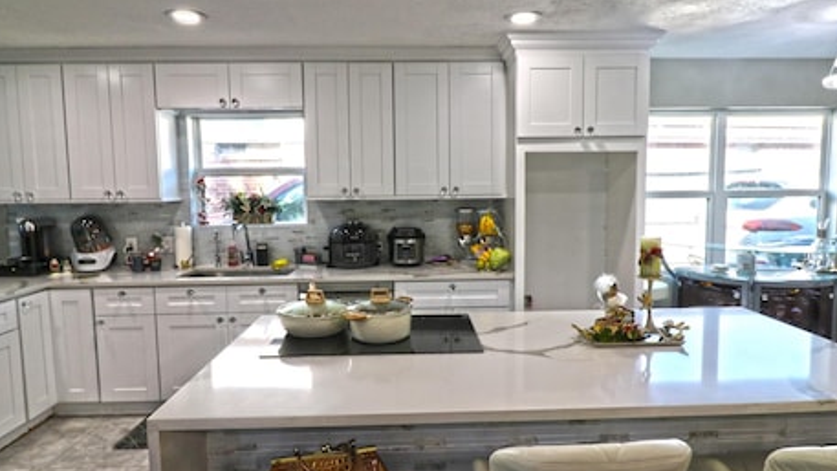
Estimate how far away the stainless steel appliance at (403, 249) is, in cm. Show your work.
Edges: (406, 225), (406, 266)
Real size ≈ 28.7 cm
Size in pixels = 266 − 225 = 41 px
Focal length ≈ 550 px
Distance = focal length × real size ÷ size in pixels = 550 × 28.7 ÷ 41 = 385.0 cm
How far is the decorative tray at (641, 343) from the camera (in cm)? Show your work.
Edges: (578, 340), (684, 340)
Real size ≈ 38.4 cm
Size in pixels = 684 − 578 = 106 px
Distance = focal length × real size ÷ size in pixels = 550 × 38.4 ÷ 106 = 199.2 cm
